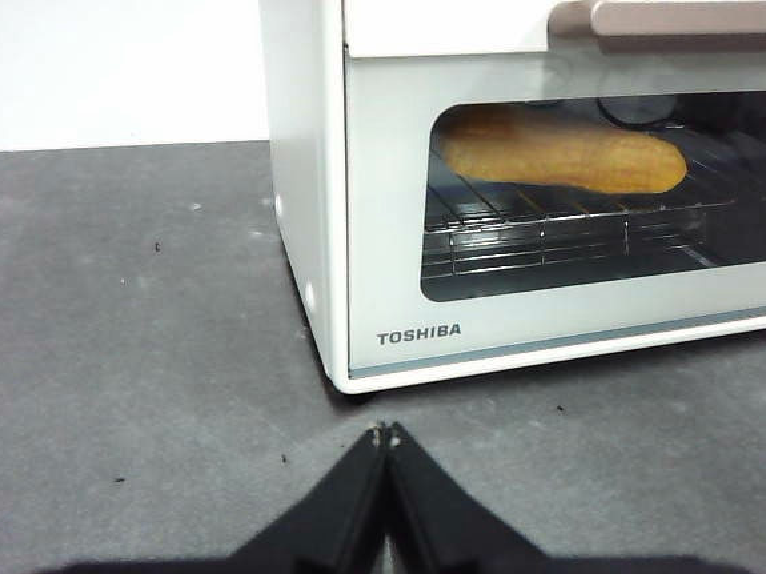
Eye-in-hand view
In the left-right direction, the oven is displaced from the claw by 7 centimetres right.
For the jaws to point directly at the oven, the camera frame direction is up.
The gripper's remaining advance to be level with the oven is 17 centimetres.
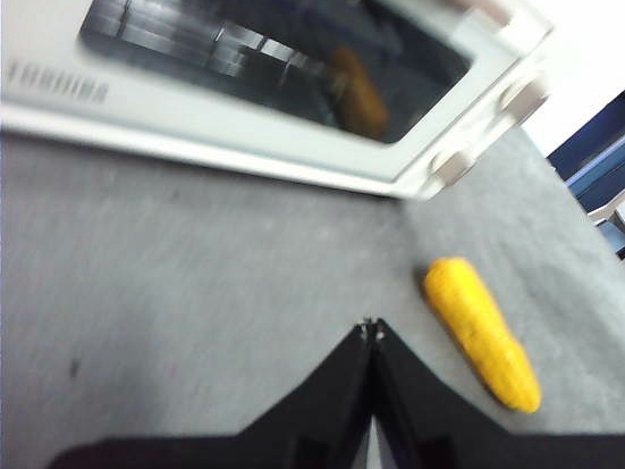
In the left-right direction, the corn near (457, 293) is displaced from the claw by 7 centimetres right.
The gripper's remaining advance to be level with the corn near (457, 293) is 26 centimetres.
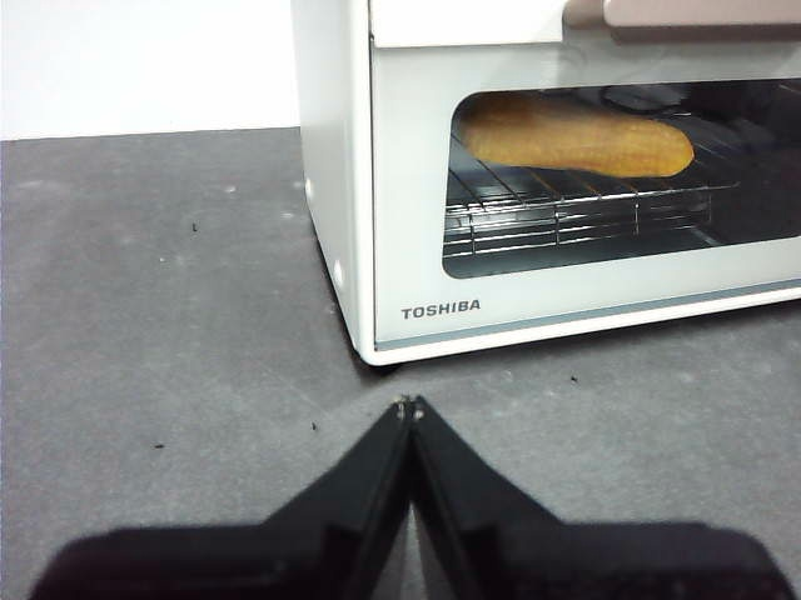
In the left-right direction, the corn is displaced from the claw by 10 centimetres right.
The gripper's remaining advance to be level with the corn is 17 centimetres.
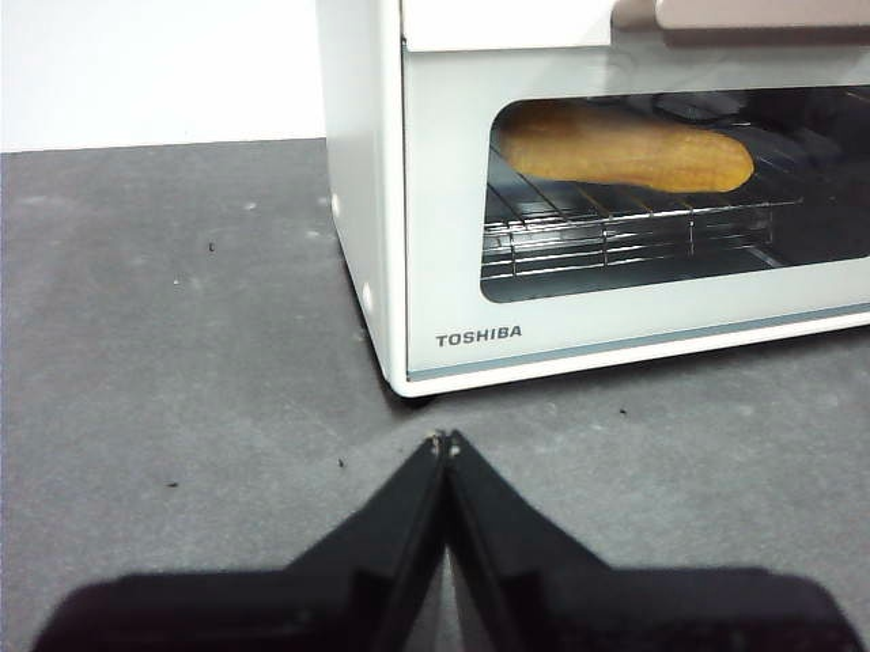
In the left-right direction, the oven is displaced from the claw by 13 centimetres right.
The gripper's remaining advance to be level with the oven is 19 centimetres.
